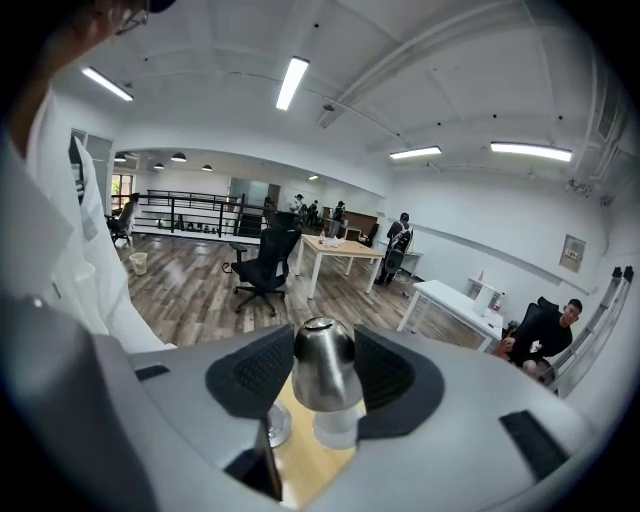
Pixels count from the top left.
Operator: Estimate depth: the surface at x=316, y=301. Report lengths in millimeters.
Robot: 2098 mm
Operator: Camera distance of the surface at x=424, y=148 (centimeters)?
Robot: 226.0 cm
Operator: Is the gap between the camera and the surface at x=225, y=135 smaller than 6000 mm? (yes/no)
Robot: yes
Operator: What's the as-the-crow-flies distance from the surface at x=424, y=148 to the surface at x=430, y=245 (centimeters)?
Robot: 255.8 cm
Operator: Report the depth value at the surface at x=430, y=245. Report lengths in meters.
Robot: 3.678 m
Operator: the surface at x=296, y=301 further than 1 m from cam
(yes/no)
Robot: yes
